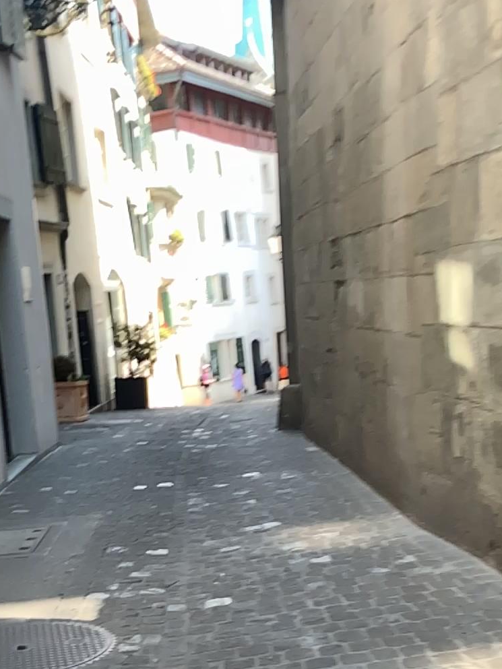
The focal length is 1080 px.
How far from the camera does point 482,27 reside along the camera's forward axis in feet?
14.6

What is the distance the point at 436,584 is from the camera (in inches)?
174

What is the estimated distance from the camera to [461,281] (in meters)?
4.78

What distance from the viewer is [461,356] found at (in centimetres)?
482

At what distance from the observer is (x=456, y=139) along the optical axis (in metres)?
4.79

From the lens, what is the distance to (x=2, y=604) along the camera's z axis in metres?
4.64

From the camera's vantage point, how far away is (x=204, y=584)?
15.8 feet
